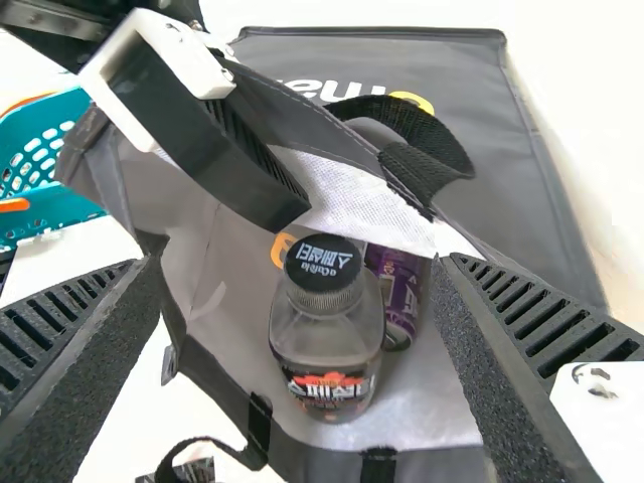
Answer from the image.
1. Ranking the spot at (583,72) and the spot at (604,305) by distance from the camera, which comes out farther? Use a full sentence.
Comparing the spot at (583,72) with the spot at (604,305), the object at greater depth is the spot at (583,72).
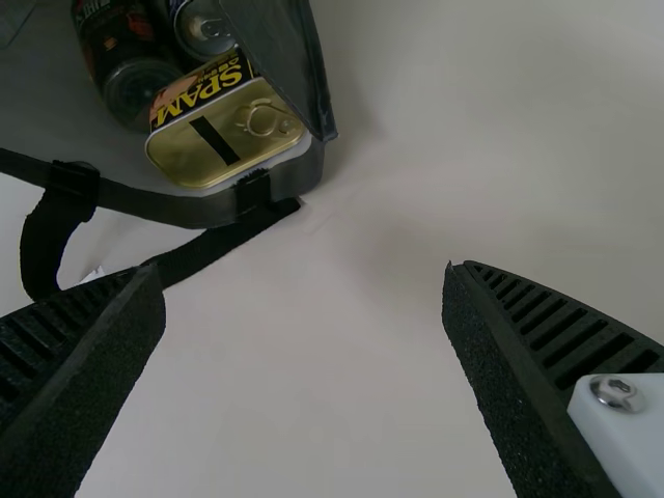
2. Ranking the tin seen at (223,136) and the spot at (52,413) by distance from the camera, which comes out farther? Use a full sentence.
Comparing the tin seen at (223,136) with the spot at (52,413), the object at greater depth is the tin seen at (223,136).
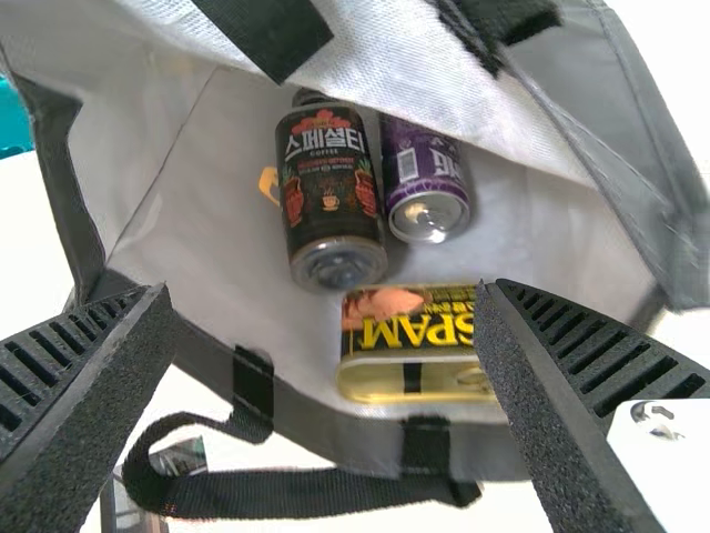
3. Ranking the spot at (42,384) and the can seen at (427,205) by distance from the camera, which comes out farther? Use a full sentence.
Comparing the spot at (42,384) with the can seen at (427,205), the object at greater depth is the can seen at (427,205).
